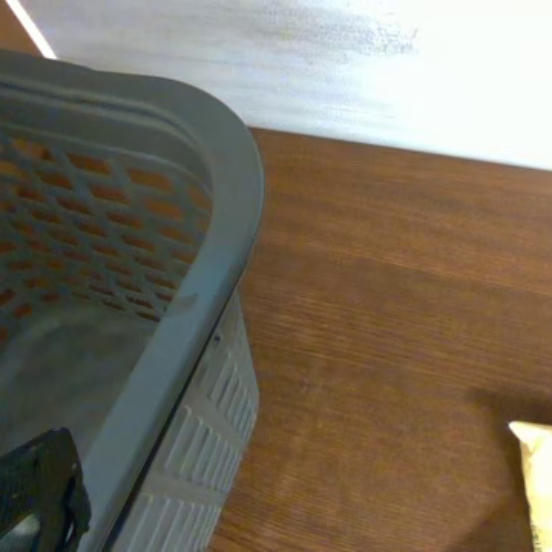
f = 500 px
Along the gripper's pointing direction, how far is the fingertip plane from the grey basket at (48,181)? about 21.2 cm
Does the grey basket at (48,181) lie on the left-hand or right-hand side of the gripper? left
